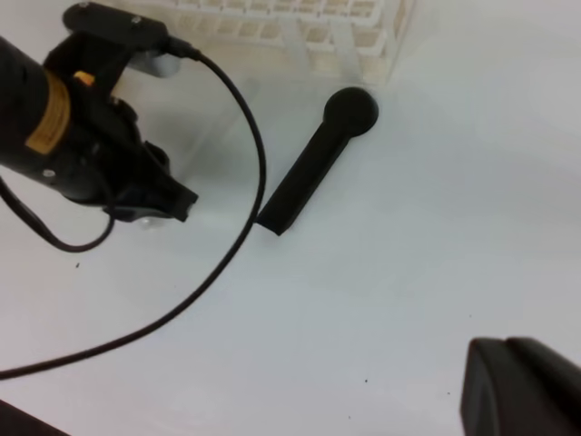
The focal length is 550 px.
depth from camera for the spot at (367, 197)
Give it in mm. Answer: 418 mm.
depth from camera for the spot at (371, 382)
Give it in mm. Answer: 367 mm.
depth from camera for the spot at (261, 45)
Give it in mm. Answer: 439 mm.
